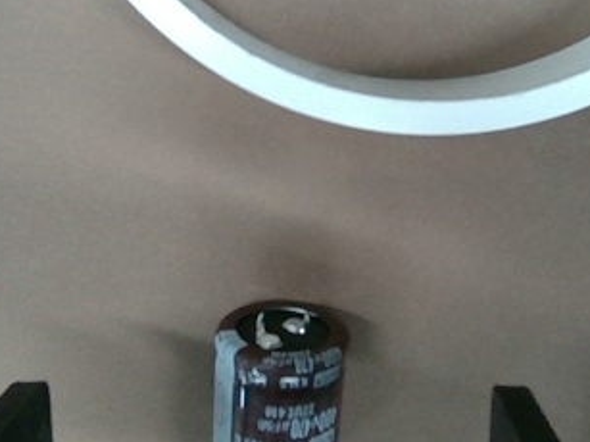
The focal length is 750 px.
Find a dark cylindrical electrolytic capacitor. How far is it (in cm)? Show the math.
Position in the image: (279, 348)
Edges: (216, 420), (337, 423)
Size in the image = sqrt((337 - 216)^2 + (423 - 420)^2) = 121 px
Actual size ≈ 2.7 cm
Distance = focal length * actual size / size in the image = 750 * 2.7 / 121 = 16.7 cm
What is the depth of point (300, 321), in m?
0.175
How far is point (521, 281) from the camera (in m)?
0.181
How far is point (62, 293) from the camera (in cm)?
18.5
